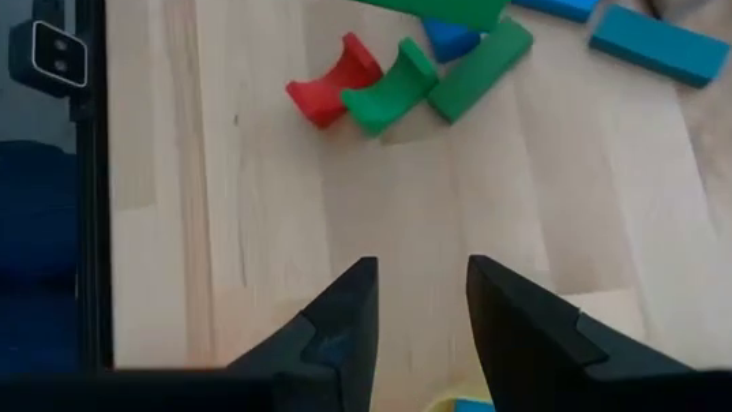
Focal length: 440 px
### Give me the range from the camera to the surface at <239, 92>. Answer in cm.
34.9

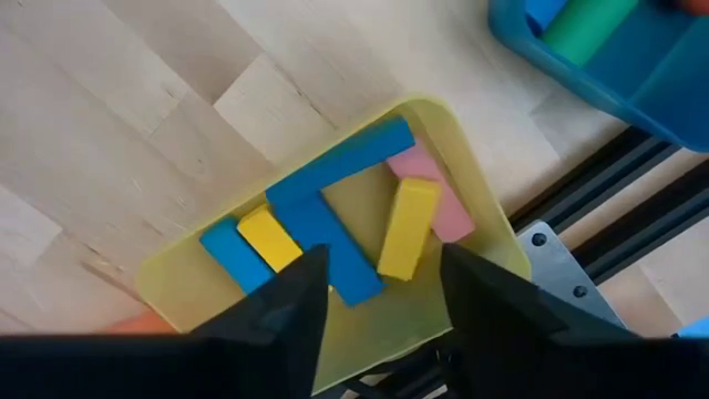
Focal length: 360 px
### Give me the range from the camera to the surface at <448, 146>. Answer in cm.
19.8

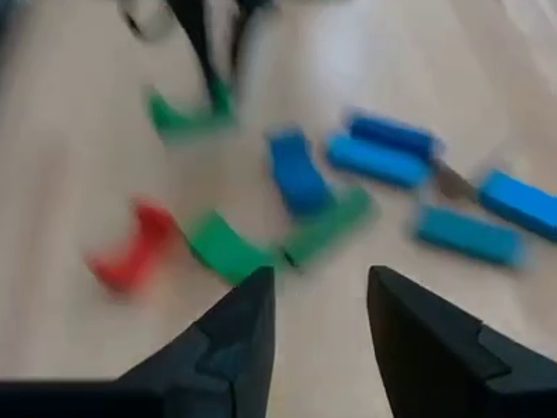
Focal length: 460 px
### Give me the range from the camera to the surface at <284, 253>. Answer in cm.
32.5

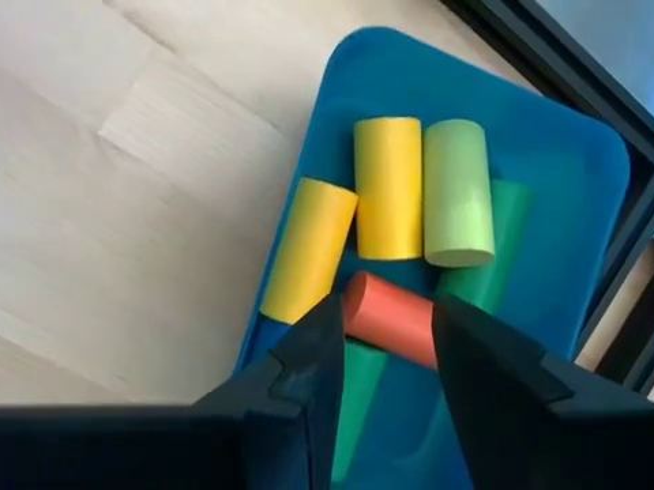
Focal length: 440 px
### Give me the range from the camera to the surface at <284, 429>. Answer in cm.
5.1

